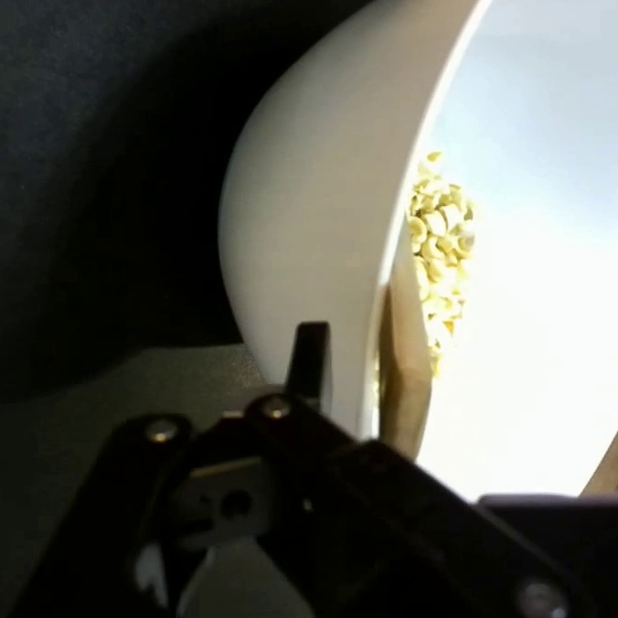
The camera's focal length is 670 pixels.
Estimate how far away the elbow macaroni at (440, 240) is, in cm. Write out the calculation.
Actual span ≈ 12.0 cm
Edges: (438, 152), (444, 350)
Span in pixels = √((444 - 438)² + (350 - 152)²) = 198 px
Depth = focal length · actual span / span in pixels = 670 · 12.0 / 198 = 40.6 cm
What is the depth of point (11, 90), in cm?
24.3
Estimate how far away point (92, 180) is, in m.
0.28
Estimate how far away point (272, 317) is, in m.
0.23
